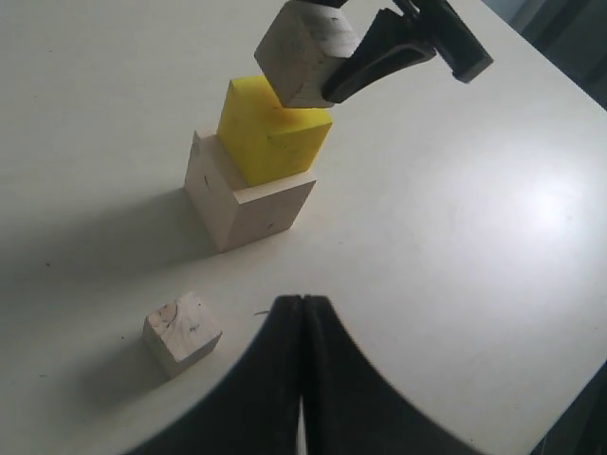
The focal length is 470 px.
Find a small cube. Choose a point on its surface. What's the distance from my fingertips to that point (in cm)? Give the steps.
Where the fingertips would meet: at (308, 331), depth ≈ 12.0 cm
Small cube: at (181, 332), depth ≈ 32.8 cm
Ahead = object depth − fingertip depth = 32.8 − 12.0 = 20.8 cm
Right of the fingertips ≈ -8.6 cm
Down from the fingertips ≈ 5.6 cm
Straight-line distance = √(ahead² + right² + down²) = √(20.8² + (-8.6)² + 5.6²) = 23.2 cm
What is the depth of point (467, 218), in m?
0.550
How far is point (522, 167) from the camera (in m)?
0.647
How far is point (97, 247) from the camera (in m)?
0.385
